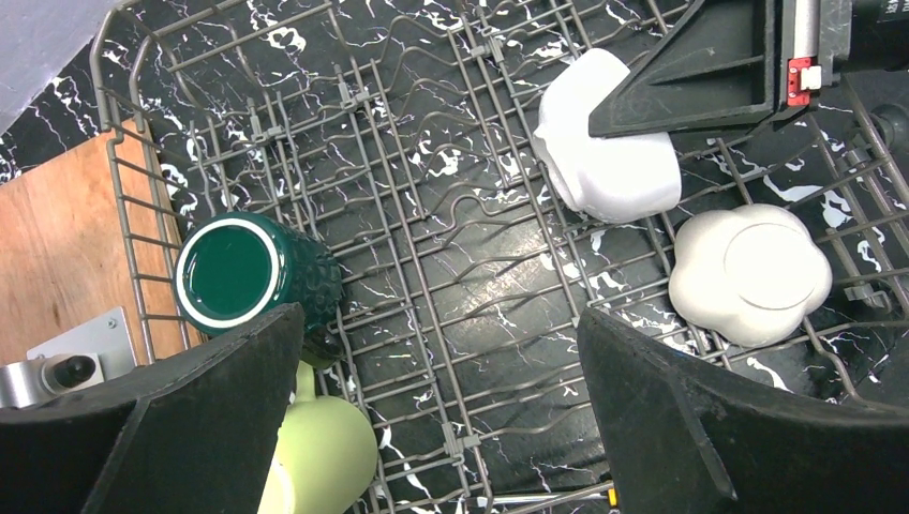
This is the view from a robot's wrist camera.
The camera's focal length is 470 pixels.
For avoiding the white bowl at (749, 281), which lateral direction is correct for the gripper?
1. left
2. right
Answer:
1
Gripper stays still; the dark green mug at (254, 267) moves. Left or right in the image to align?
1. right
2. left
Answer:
1
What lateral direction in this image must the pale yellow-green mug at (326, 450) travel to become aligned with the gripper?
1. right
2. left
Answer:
1
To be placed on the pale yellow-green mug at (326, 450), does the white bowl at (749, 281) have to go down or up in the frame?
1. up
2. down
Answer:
2
